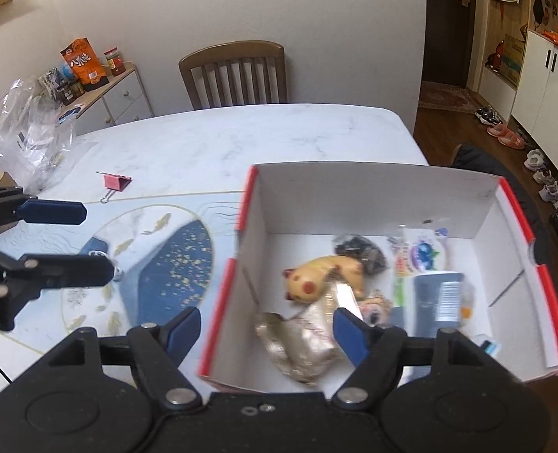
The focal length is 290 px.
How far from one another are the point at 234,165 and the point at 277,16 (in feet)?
2.822

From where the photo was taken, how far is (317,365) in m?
0.214

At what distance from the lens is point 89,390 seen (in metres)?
0.047

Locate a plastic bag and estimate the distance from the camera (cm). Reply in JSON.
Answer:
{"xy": [32, 134], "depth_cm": 55.6}

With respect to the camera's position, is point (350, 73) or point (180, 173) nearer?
point (180, 173)

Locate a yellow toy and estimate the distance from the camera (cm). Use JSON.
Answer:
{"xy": [321, 268], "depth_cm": 26.6}

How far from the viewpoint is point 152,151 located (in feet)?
1.783

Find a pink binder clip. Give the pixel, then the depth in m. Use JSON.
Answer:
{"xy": [116, 182], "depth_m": 0.458}

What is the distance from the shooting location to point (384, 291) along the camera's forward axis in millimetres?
290

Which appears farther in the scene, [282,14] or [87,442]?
[282,14]

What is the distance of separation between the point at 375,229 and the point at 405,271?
0.071 m

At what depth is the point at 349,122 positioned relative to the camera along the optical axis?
52.8cm

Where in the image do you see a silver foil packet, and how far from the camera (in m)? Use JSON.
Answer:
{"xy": [302, 345], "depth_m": 0.222}

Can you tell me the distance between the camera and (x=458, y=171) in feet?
0.833

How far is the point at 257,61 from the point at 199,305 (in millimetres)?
1091

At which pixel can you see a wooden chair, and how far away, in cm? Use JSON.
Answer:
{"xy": [235, 76], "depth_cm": 113.2}

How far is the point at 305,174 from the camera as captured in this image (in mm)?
287

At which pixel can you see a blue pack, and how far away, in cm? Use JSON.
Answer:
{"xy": [438, 294], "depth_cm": 19.6}

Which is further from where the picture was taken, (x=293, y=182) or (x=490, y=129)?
(x=490, y=129)

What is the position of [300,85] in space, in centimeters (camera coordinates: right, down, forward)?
(9.5, -61.1, 115.0)

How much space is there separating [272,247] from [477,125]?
7.945 feet

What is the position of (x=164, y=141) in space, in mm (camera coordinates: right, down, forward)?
(-237, -181, 561)

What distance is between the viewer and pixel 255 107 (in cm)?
60.7
